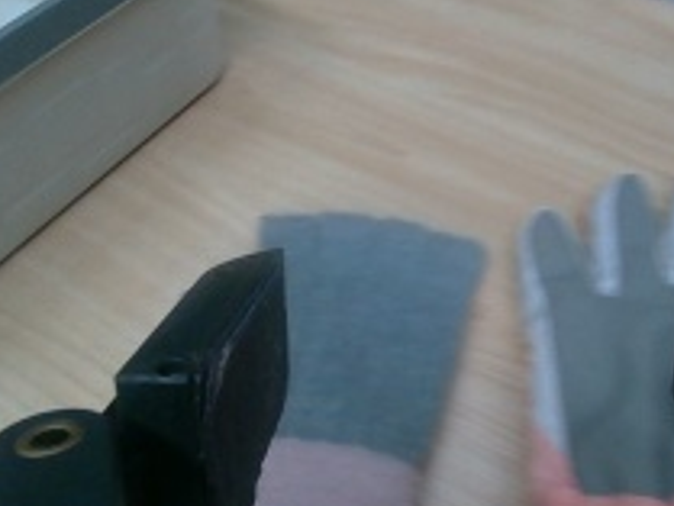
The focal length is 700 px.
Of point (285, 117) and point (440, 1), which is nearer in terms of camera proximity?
point (285, 117)

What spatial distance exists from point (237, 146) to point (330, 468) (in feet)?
0.573

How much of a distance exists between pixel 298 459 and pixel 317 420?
15 mm

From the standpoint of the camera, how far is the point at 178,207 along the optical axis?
32.0 centimetres

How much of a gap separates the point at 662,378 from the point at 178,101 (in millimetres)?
253

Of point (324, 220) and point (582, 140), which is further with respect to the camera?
point (582, 140)

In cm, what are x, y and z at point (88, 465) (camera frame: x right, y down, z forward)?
(-2.2, 1.9, 6.4)

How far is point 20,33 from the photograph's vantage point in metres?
0.260

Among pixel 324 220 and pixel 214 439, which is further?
pixel 324 220

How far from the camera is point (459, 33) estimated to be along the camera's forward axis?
0.386m

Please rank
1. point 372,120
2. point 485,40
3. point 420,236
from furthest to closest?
point 485,40
point 372,120
point 420,236

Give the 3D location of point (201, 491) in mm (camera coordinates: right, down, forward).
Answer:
(-13, 24, 71)

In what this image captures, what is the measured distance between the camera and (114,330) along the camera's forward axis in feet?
0.926

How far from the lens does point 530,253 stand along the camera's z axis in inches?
10.29

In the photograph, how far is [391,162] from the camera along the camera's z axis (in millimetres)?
327

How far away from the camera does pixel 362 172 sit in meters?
0.325

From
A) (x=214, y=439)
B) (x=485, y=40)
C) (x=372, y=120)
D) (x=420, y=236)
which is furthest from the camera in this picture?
(x=485, y=40)

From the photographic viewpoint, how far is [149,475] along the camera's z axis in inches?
2.80

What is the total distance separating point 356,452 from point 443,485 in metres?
0.032

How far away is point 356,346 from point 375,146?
11.7 cm

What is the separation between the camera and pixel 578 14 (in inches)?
15.37

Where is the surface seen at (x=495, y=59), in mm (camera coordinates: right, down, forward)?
(85, -103, 369)
